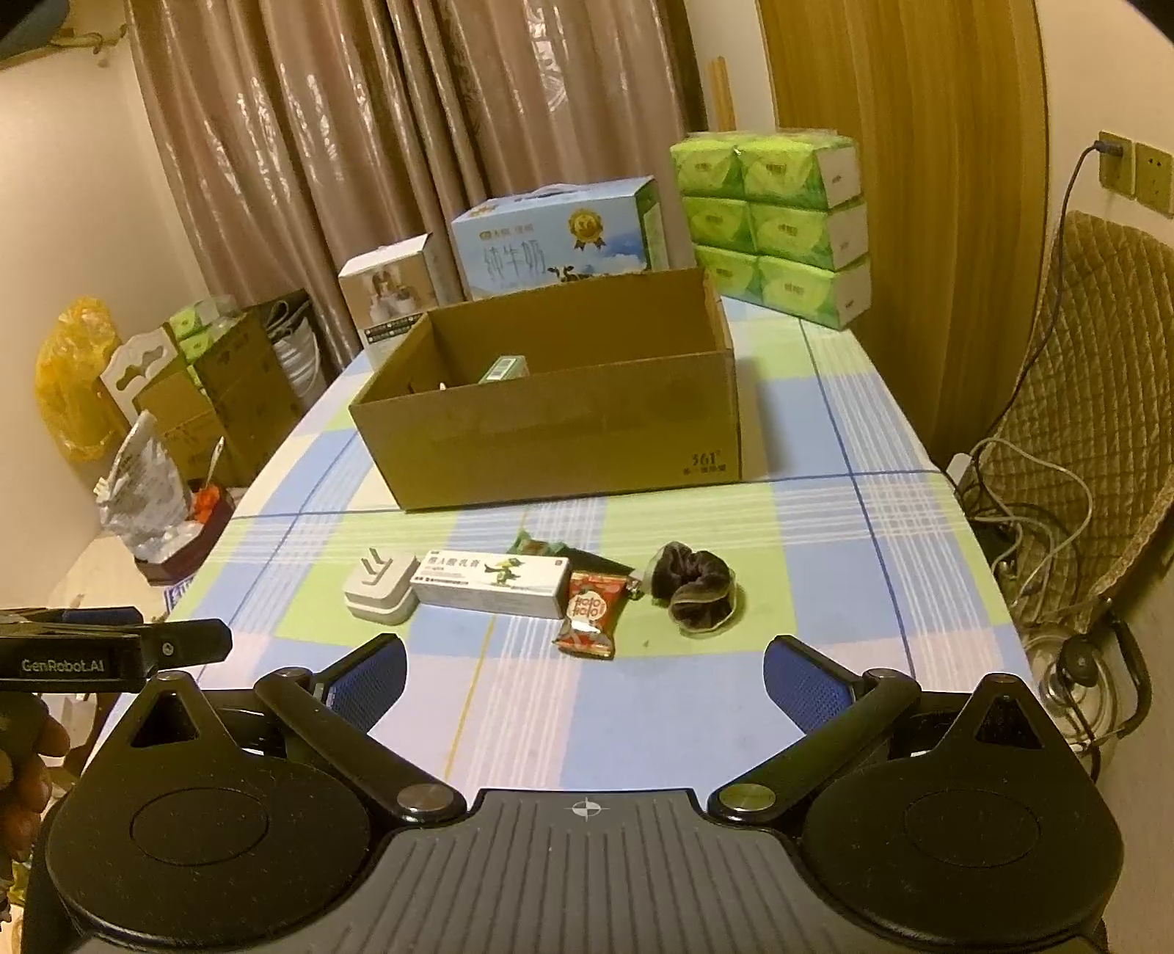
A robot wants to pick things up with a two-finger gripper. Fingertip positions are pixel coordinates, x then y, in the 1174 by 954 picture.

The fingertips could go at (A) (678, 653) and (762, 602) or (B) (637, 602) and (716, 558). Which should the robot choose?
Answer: B

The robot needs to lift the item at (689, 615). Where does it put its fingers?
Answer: [[644, 623], [723, 553]]

